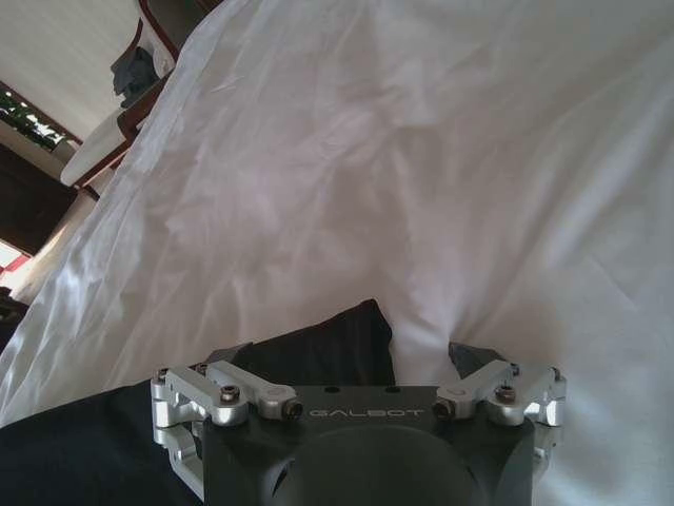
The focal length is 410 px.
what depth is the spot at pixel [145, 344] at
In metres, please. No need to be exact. 0.36
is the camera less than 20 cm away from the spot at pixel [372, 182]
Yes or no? No.
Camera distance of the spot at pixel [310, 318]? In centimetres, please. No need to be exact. 26
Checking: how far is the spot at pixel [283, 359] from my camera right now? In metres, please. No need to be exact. 0.23
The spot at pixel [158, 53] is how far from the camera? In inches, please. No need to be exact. 113
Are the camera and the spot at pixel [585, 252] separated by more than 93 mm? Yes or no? Yes.
